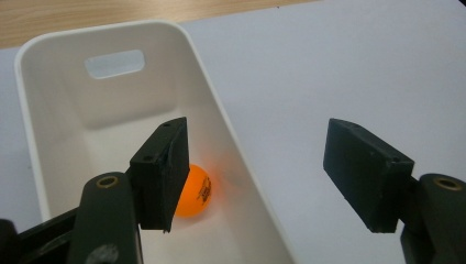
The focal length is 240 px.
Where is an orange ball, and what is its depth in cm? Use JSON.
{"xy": [196, 194], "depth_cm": 18.6}
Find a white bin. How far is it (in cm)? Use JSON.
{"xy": [95, 114], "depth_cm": 20.4}
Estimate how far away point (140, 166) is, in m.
0.069
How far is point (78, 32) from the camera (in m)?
0.147
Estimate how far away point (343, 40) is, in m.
0.347
